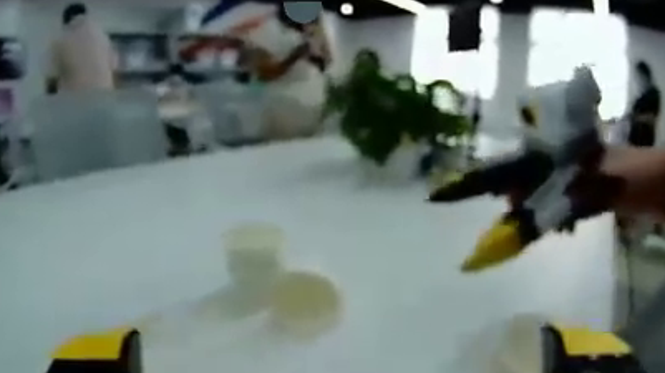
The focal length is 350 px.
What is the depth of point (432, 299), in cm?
40.4
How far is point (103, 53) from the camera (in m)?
1.942
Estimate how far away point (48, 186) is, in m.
0.747
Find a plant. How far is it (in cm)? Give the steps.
Position in the image: (387, 113)
Endpoints: (331, 89), (451, 138)
Apparent span = √((451 − 331)² + (138 − 89)²) = 130 px
Physical span ≈ 32.6 cm
Depth = focal length × physical span ÷ apparent span = 350 × 32.6 ÷ 130 = 87.8 cm
